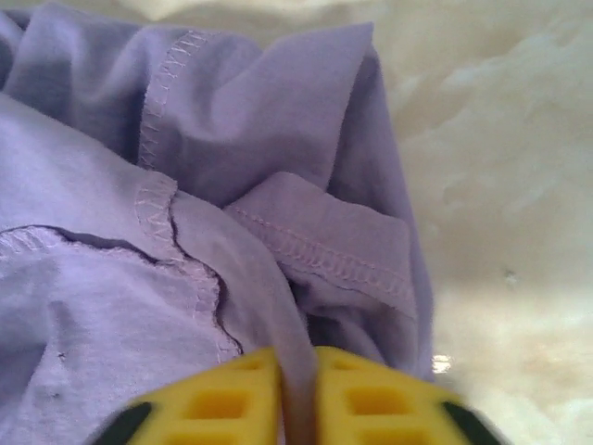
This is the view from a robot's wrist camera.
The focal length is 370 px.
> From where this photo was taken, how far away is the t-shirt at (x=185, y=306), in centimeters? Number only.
11.0
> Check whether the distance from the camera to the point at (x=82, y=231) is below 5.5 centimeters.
nope
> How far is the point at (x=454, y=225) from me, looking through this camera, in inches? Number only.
4.9
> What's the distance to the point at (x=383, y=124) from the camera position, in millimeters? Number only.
115
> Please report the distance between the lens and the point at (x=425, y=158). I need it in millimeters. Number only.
122
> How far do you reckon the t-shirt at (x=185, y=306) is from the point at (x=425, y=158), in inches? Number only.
3.6
